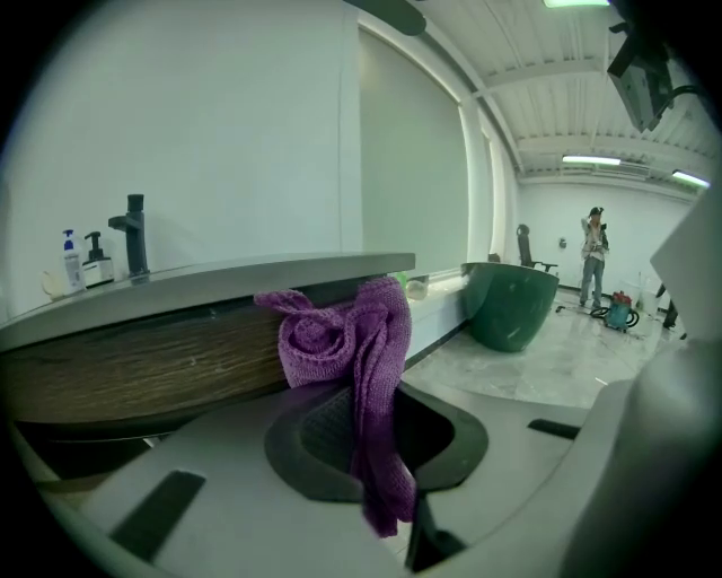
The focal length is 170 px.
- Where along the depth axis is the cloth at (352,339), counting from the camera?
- Roughly 0.093 metres from the viewpoint.
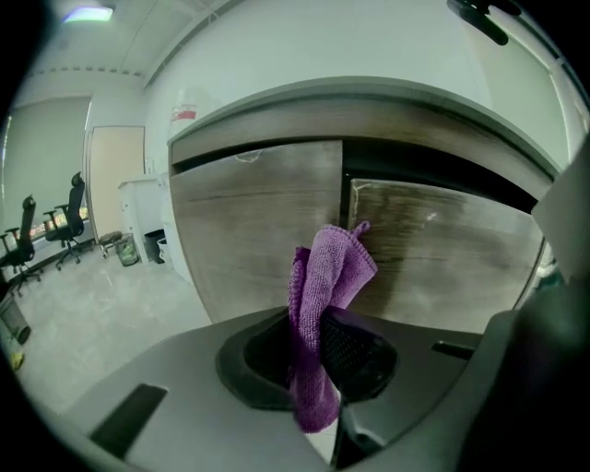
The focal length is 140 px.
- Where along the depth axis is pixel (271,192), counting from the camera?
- Roughly 0.181 metres from the viewpoint.
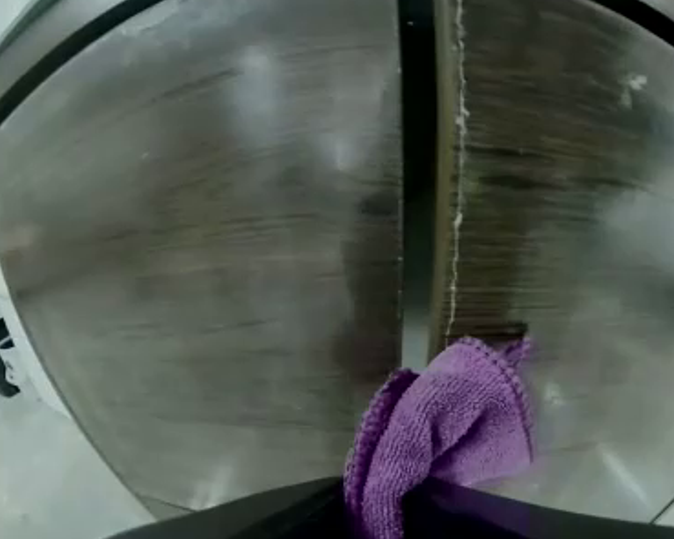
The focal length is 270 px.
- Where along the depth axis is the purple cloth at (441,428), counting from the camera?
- Roughly 0.077 metres from the viewpoint.
